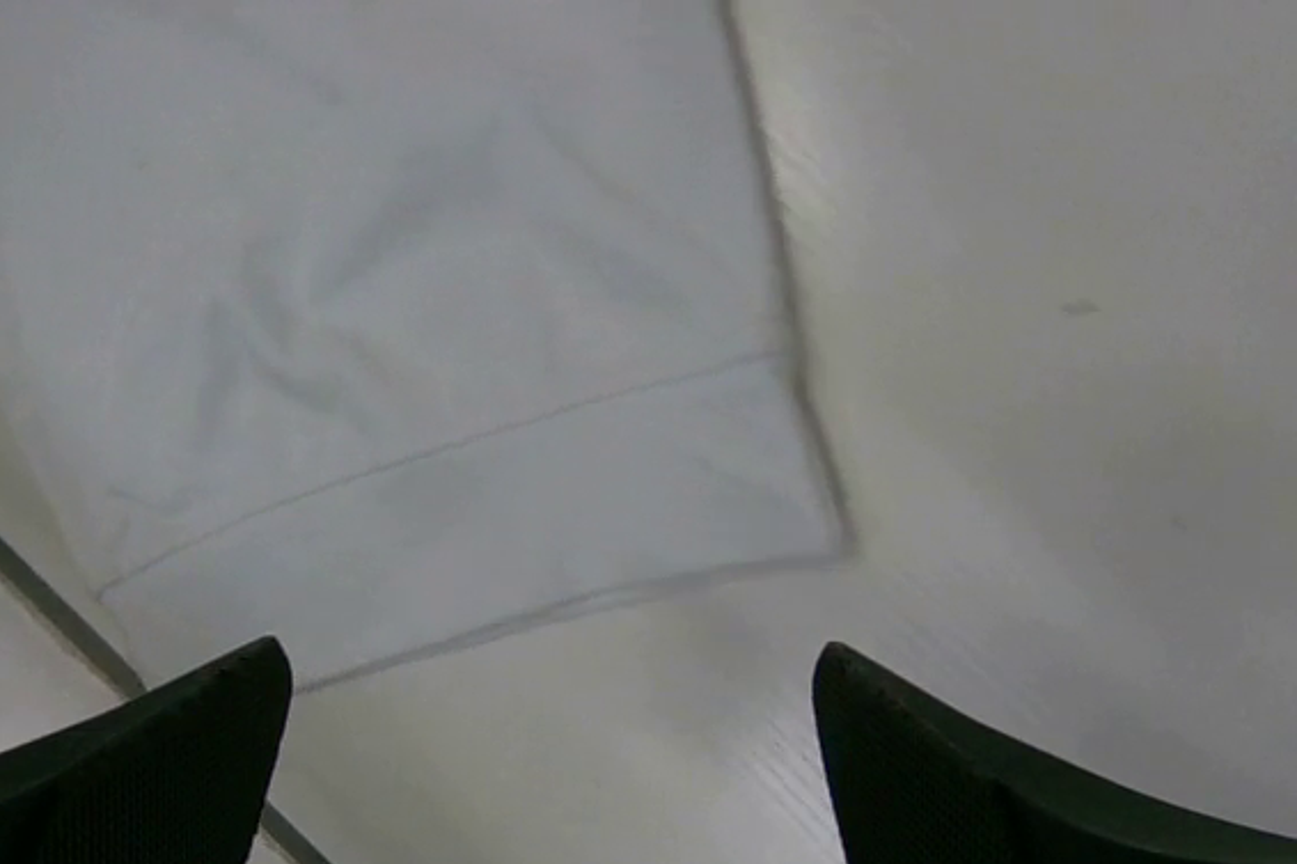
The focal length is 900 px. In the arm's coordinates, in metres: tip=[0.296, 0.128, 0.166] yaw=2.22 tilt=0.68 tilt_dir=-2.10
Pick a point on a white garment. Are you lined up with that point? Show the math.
White garment: at (376, 308)
Where the gripper would land if it went straight down: (709, 494)
Error right in the picture: about -0.116 m
Error up in the picture: about 0.058 m
Picture right, in the arm's axes = (cos(yaw), sin(yaw)) = (cos(2.22), sin(2.22)) = (-0.605, 0.797)
Picture up, in the arm's axes = (-sin(yaw), cos(yaw)) = (-0.797, -0.605)
Move = error right * picture right + error up * picture up = -0.116 * (-0.605, 0.797) + 0.058 * (-0.797, -0.605) = (0.024, -0.128) m
Goal = tip + move = (0.296, 0.128) + (0.024, -0.128) = (0.320, 0.000) m
Distance to move = sqrt(0.024^2 + (-0.128)^2) = 0.130 m
Lined up (within 0.02 m)? 0.130 >= 0.02, so no
